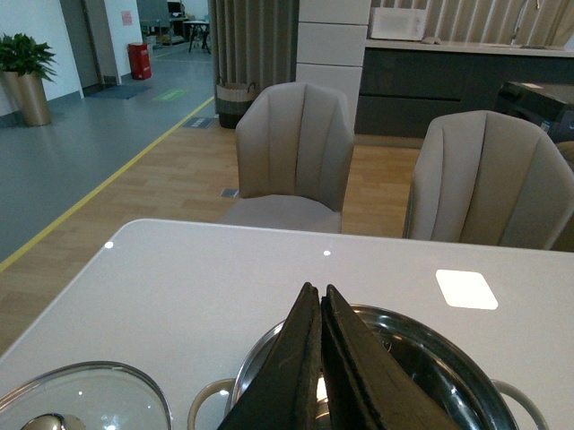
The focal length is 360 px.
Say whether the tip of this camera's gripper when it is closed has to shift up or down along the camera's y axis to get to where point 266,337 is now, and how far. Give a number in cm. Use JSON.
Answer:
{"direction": "down", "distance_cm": 9.5}

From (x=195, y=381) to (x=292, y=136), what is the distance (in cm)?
116.4

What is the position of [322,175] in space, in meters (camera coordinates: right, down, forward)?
(0.149, -0.185, 1.471)

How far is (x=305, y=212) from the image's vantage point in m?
1.45

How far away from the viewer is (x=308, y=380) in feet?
0.21

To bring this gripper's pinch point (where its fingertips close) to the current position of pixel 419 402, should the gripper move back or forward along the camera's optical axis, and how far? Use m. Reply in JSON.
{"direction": "back", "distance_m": 0.041}

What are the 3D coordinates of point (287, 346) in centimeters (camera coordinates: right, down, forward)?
(0.0, 2.6, 7.3)

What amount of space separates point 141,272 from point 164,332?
0.544 ft

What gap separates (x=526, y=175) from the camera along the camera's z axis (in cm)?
109.9

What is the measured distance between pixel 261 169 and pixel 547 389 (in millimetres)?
1235

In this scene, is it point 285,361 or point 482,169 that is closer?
point 285,361

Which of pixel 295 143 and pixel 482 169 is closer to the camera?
pixel 482 169

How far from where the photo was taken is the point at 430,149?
1098 mm

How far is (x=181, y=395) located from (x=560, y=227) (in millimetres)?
1106

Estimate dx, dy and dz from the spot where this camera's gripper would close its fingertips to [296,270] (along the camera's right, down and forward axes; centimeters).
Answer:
(1.1, 7.3, 57.6)

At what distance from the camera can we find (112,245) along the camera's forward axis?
733mm

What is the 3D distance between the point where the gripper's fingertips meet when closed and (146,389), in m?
0.45

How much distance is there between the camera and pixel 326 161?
1.43 m

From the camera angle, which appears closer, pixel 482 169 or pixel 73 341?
pixel 73 341

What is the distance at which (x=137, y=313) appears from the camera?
1.885ft

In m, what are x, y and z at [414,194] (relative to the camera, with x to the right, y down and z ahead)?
(0.394, -0.078, 1.095)

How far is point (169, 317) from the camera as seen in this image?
22.44 inches

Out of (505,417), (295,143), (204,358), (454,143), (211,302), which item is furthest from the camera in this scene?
(295,143)

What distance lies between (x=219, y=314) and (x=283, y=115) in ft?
3.45

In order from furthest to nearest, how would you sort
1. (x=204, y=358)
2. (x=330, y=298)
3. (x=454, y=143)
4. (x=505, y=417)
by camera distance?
1. (x=454, y=143)
2. (x=204, y=358)
3. (x=505, y=417)
4. (x=330, y=298)

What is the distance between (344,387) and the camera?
73mm

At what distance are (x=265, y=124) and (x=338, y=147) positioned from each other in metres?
0.32
